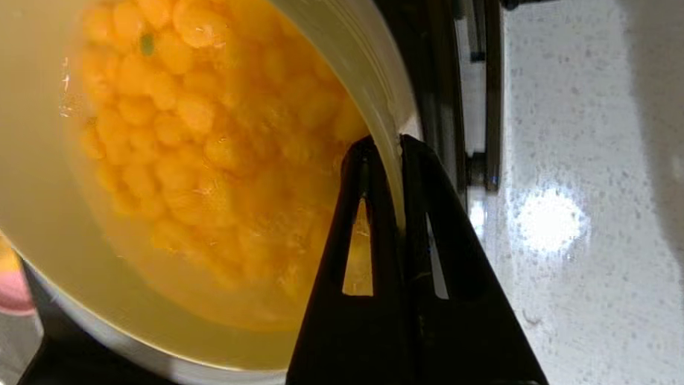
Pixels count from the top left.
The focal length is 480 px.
Which object lies further away from the lens, the point at (x=517, y=69) or the point at (x=27, y=59)?
a. the point at (x=27, y=59) b. the point at (x=517, y=69)

b.

does the yellow-orange kernels located at (x=204, y=125) sit further than 100 millimeters away from the lens
a. Yes b. No

a.

Give me the depth of the point at (x=216, y=63).
a. 15 millimeters b. 68 millimeters c. 145 millimeters d. 32 millimeters

c.

What's the camera depth reading for the point at (x=300, y=151)?
a. 482 millimeters b. 148 millimeters c. 267 millimeters d. 870 millimeters

b.

camera to the point at (x=238, y=123) distance pls
a. 151 millimeters b. 72 millimeters c. 661 millimeters d. 316 millimeters

a.

